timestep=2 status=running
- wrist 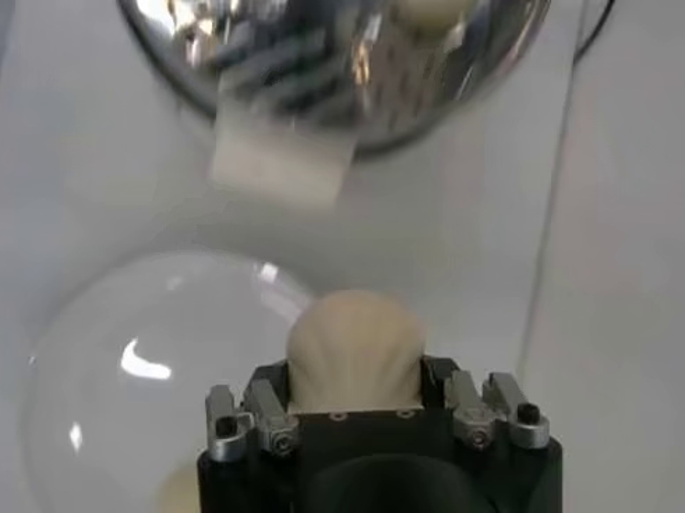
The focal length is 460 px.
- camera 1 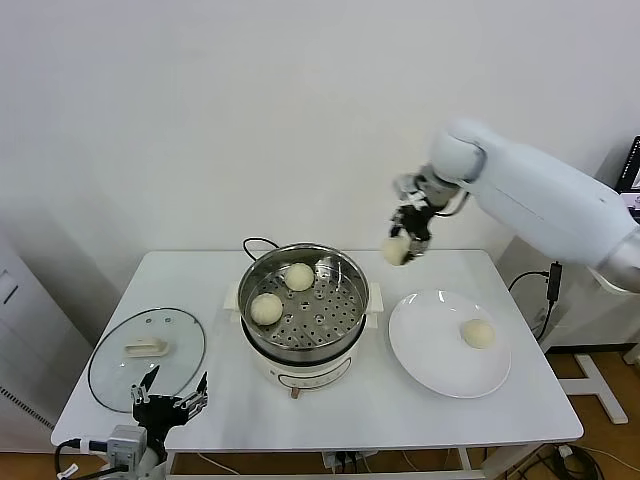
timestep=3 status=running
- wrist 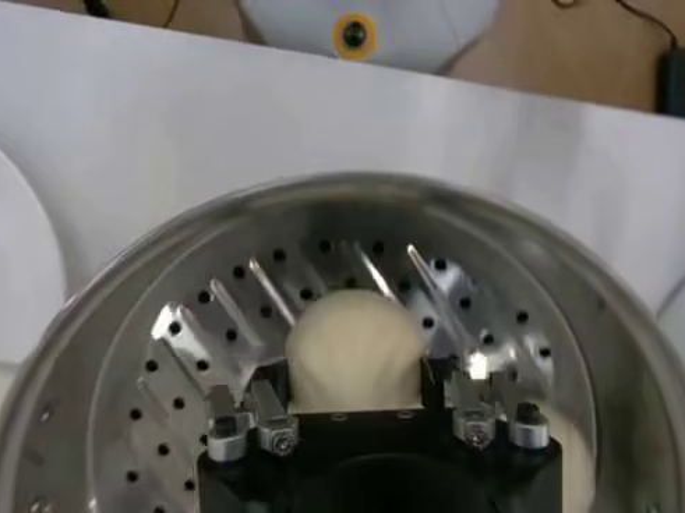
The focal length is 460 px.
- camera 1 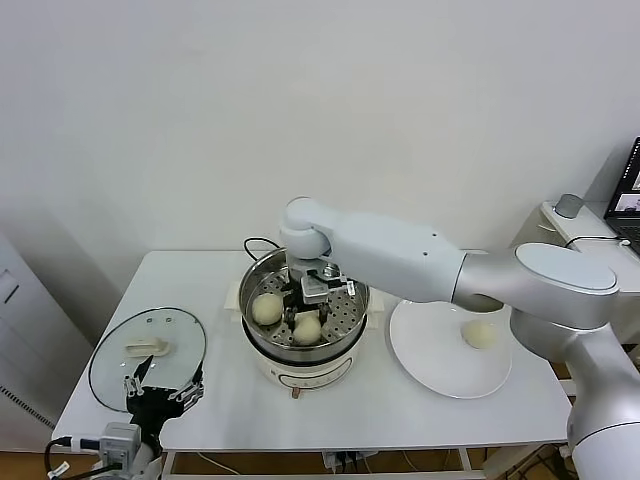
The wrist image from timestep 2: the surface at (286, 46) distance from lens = 331 millimeters
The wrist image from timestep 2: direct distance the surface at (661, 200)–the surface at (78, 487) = 596 millimeters
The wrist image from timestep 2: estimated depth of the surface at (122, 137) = 435 millimeters
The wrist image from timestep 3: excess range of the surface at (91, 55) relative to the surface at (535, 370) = 106 millimeters
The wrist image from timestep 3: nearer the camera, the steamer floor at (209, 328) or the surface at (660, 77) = The steamer floor at (209, 328)
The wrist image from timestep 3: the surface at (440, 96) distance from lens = 381 millimeters
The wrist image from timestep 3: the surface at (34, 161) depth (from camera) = 360 millimeters
